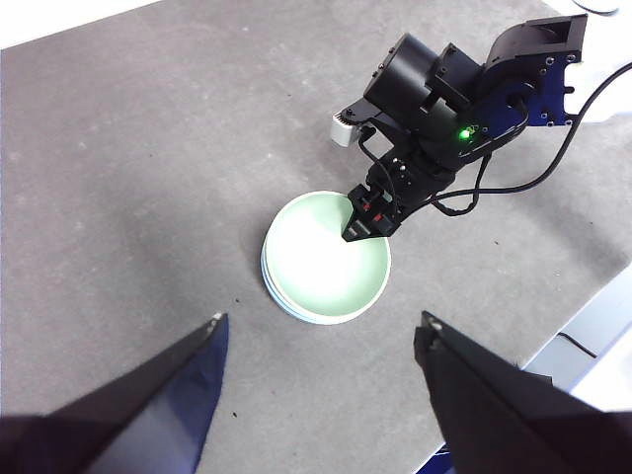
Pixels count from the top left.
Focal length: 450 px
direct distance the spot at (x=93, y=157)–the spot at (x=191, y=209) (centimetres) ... 15.3
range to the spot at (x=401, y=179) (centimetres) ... 43.5
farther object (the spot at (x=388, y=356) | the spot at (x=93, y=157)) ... spot at (x=93, y=157)
